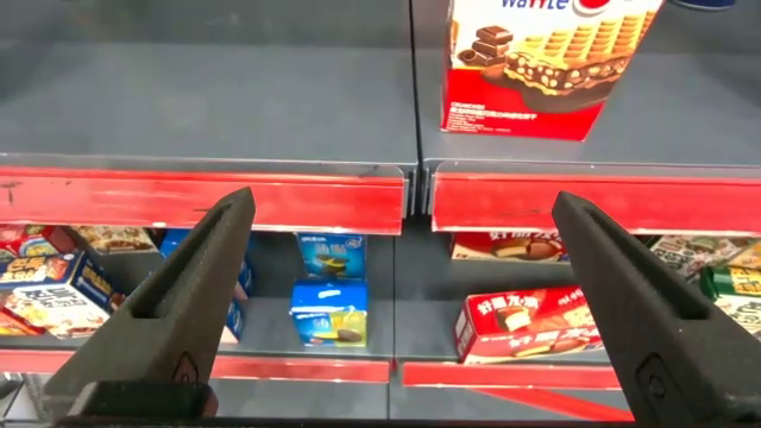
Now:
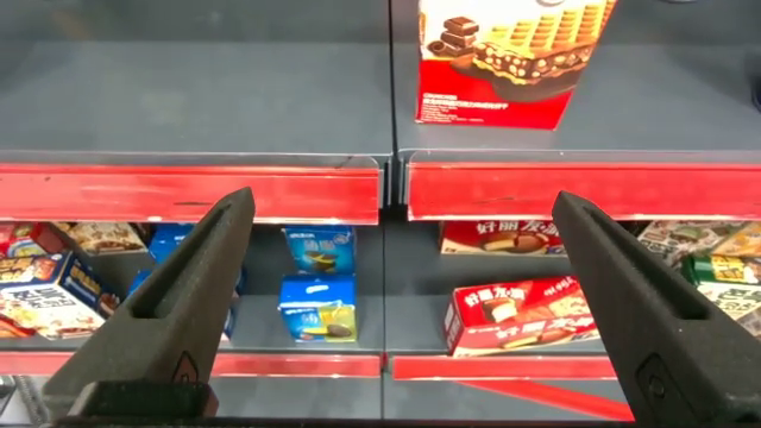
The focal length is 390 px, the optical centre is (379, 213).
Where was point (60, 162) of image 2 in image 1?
[80, 165]
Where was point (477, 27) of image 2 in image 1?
[511, 37]
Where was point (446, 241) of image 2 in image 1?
[457, 247]
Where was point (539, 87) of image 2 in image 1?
[570, 98]
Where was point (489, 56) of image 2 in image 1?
[521, 66]
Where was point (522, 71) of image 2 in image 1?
[554, 82]
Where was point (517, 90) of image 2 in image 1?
[548, 101]
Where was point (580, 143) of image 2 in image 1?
[610, 155]
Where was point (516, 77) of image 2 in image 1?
[548, 88]
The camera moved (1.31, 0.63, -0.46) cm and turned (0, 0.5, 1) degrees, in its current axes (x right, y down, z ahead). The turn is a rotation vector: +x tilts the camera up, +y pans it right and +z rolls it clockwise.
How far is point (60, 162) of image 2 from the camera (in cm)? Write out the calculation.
Same point in image 1: (80, 165)
Lens distortion: small
Without the rotation = (80, 165) rotated by (0, -0.5, -1) degrees = (74, 170)
Disparity in x = 74 - 60 = 14 px
Pixels from centre = 74 - 379 = -305 px
Depth = (focal length * move right - pixels from centre * move ahead) / disparity = (390 * 1.31 - (-305) * (-0.46)) / 14 = (510.9 - 140.3) / 14 = 370.6 / 14 = 26.5 cm
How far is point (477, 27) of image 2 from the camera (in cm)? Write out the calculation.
Same point in image 1: (511, 37)
Lens distortion: small
Without the rotation = (511, 37) rotated by (0, -0.5, -1) degrees = (504, 35)
Disparity in x = 504 - 477 = 27 px
Pixels from centre = 504 - 379 = 125 px
Depth = (focal length * move right - pixels from centre * move ahead) / disparity = (390 * 1.31 - 125 * (-0.46)) / 27 = (510.9 - (-57.5)) / 27 = 568.4 / 27 = 21.1 cm
